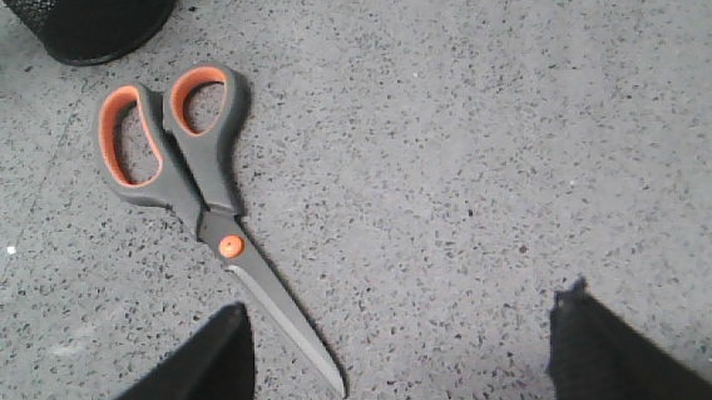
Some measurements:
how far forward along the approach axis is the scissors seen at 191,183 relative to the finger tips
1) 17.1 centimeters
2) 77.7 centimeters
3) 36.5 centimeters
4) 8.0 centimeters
1
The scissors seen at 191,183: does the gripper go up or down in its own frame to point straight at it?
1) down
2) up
1
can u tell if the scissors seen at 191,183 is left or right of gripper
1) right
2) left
2
